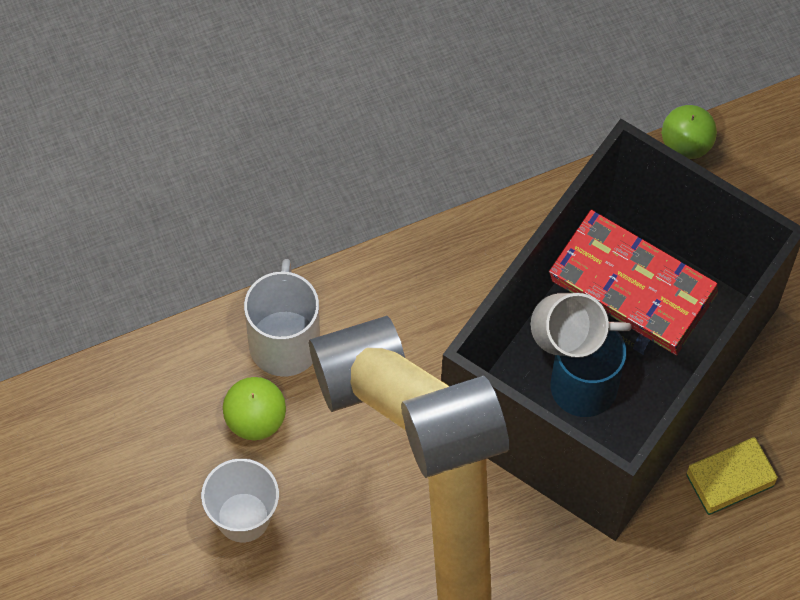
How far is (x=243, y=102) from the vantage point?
414.7 cm

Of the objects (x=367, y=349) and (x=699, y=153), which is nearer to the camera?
(x=367, y=349)

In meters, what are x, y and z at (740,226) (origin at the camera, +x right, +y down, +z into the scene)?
(0.411, -0.089, 2.937)

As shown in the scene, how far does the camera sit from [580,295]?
2.835 meters

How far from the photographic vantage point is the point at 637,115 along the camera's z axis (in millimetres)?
4145

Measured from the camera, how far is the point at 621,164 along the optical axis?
9.830 feet

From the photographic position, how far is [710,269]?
10.081ft

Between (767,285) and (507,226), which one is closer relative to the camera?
(767,285)

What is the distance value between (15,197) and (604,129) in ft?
3.278

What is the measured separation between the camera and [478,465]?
2295 mm

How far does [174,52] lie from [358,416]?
1.360m

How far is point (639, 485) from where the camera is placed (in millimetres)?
2833

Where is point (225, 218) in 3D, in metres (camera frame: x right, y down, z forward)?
(-0.291, -0.136, 4.053)

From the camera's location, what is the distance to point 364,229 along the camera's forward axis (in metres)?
4.047

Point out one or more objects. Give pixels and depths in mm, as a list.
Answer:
- cup [240,498]: 2948 mm
- box [634,282]: 2876 mm

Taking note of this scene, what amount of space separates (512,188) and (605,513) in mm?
482

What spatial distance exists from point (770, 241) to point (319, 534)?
647 mm

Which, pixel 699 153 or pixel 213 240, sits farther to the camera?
pixel 213 240
